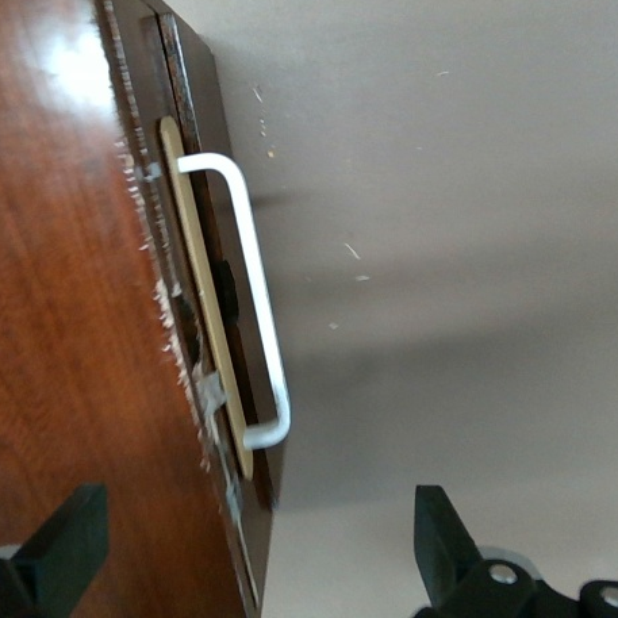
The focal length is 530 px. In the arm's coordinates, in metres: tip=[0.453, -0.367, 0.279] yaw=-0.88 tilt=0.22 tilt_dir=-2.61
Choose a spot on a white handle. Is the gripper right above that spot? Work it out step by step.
White handle: at (258, 436)
Where the gripper would land: (293, 270)
Error right in the image ≈ -0.015 m
Error up in the image ≈ -0.050 m
Image right, in the arm's axes = (cos(yaw), sin(yaw)) = (cos(-0.88), sin(-0.88)) = (0.637, -0.771)
Image up, in the arm's axes = (-sin(yaw), cos(yaw)) = (0.771, 0.637)
Move = error right · image right + error up · image up = -0.015 · (0.637, -0.771) + (-0.050) · (0.771, 0.637) = (-0.048, -0.020) m
Target = tip + move = (0.453, -0.367) + (-0.048, -0.020) = (0.405, -0.387) m
Length of the move = √((-0.048)² + (-0.020)²) = 0.052 m
Lined up (within 0.02 m)? 0.052 ≥ 0.02, so no
